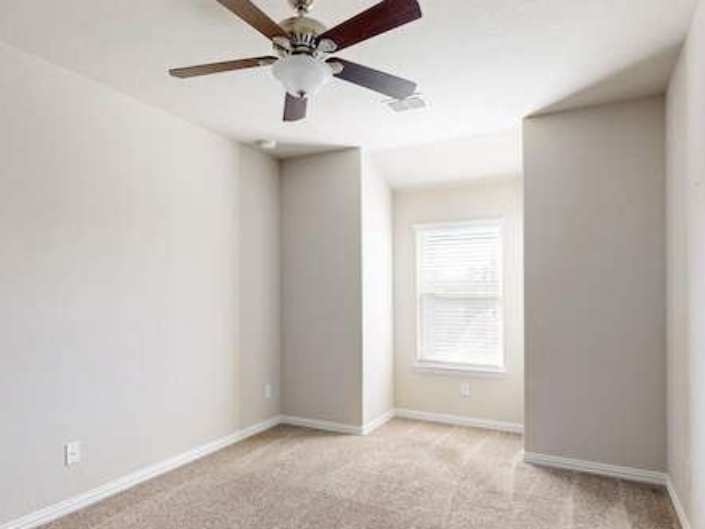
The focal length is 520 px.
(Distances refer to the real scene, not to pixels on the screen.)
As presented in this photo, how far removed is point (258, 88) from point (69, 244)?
1.53m

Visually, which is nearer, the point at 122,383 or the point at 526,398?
the point at 122,383

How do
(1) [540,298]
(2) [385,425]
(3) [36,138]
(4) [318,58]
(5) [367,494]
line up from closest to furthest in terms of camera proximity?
(4) [318,58], (3) [36,138], (5) [367,494], (1) [540,298], (2) [385,425]

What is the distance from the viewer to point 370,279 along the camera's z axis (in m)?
4.93

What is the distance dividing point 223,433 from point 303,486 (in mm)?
1137

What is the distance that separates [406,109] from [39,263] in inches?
104

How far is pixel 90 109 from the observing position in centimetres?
311

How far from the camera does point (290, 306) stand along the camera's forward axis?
4.97m

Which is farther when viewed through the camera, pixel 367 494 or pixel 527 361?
pixel 527 361

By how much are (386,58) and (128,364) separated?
2.51 metres

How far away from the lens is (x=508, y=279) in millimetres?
5063

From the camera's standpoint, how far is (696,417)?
9.04ft

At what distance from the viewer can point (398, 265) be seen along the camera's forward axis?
551cm

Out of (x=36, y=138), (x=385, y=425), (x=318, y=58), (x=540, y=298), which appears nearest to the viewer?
(x=318, y=58)

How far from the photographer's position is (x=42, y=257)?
2.78m

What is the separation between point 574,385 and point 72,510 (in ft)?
11.4

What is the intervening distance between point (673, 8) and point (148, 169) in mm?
3104

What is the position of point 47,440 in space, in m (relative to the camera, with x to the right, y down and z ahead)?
(-1.76, 1.01, 2.75)

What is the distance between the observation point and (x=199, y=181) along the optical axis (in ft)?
13.3

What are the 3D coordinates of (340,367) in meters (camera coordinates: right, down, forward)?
(-0.12, 0.96, 4.74)

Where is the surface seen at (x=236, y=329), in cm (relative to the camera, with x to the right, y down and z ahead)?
(-103, 58, 445)

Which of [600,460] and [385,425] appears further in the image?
[385,425]

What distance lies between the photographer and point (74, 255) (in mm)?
2977
